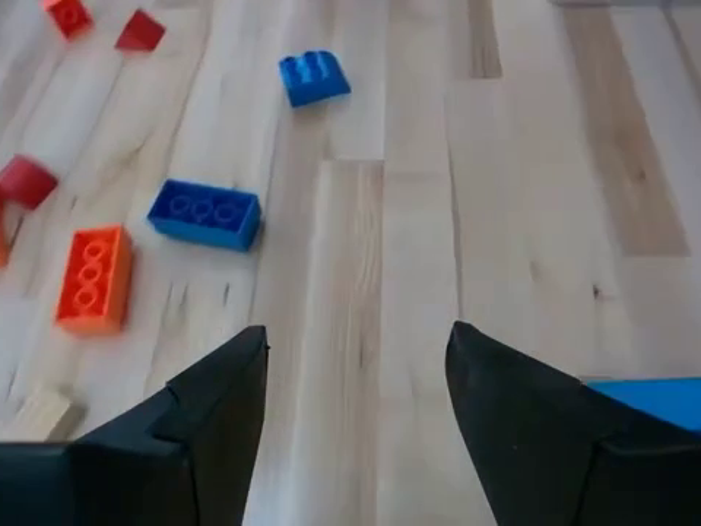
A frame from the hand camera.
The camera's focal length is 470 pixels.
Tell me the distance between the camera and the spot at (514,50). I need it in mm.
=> The depth is 381 mm.
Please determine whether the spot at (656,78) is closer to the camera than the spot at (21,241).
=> no
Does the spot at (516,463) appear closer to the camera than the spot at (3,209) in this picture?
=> yes
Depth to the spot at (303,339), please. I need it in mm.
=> Roughly 268 mm.
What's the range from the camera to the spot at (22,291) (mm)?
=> The depth is 289 mm.
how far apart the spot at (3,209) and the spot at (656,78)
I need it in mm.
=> That's roughly 484 mm.
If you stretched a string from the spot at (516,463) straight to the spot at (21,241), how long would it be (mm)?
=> Roughly 348 mm in a straight line.
